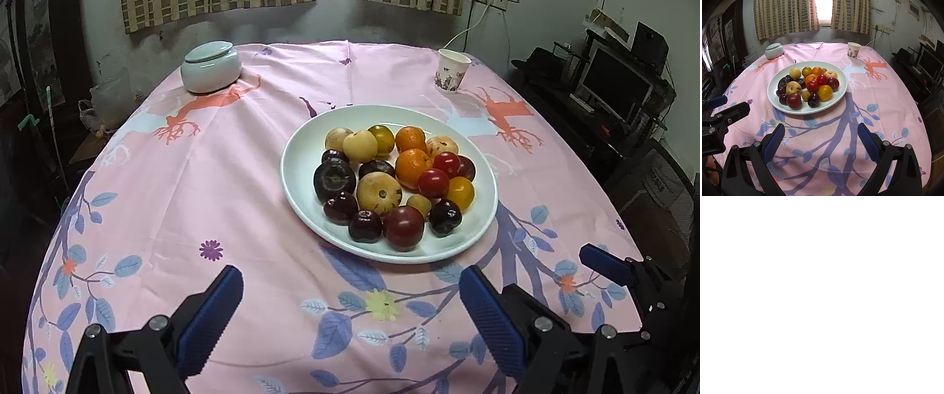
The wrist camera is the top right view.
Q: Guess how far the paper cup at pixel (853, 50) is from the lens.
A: ~41 cm
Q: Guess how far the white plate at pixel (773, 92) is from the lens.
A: ~27 cm
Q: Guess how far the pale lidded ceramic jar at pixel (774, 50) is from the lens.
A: ~48 cm
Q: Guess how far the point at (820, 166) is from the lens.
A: ~15 cm
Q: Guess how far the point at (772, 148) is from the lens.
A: ~7 cm
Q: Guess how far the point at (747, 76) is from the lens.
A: ~38 cm
